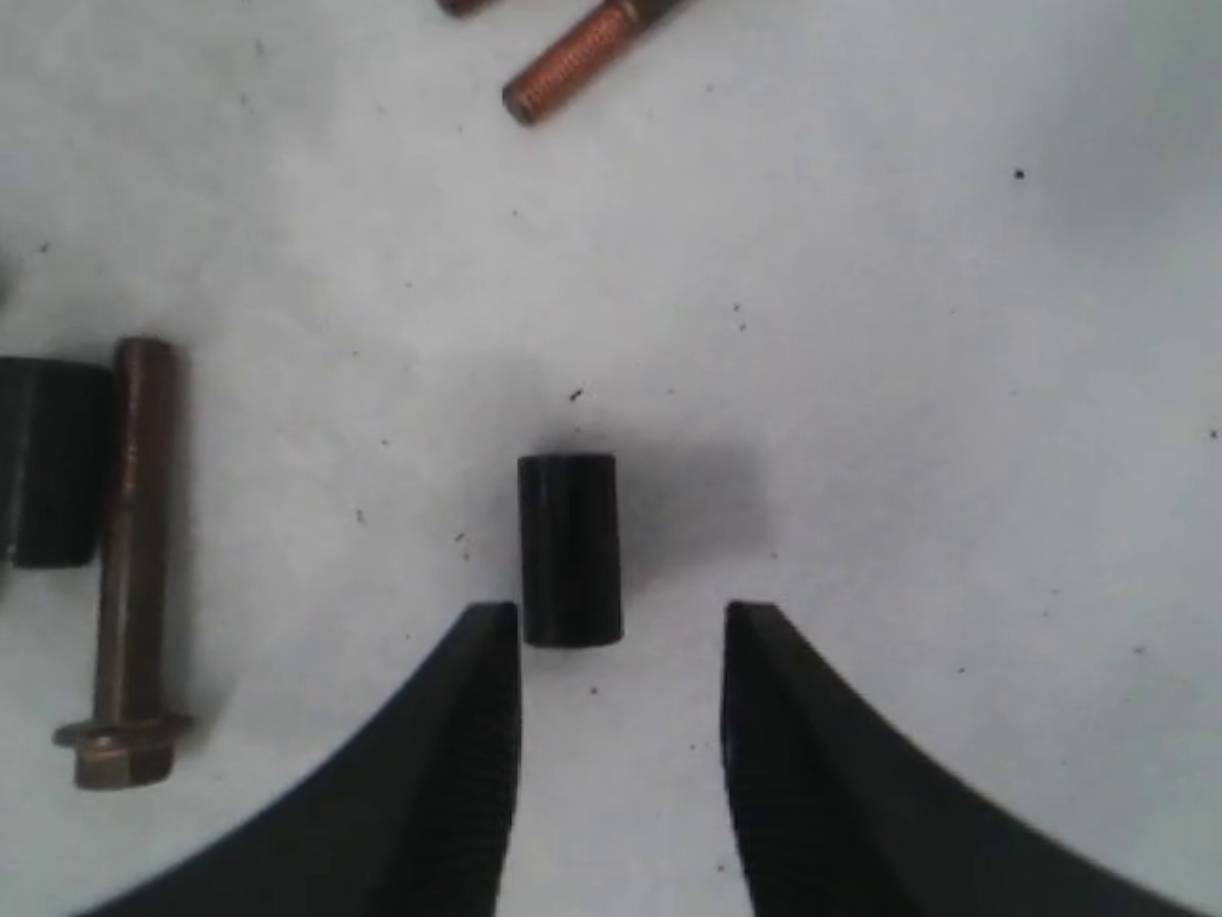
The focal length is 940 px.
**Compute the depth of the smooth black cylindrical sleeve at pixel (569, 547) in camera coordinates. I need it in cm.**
15.9 cm

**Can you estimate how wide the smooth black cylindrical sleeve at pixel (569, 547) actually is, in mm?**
17 mm

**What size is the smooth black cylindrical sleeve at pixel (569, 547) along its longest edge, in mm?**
33 mm

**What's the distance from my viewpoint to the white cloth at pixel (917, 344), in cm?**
19.2 cm

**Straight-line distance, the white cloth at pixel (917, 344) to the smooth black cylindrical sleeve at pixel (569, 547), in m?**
0.085 m

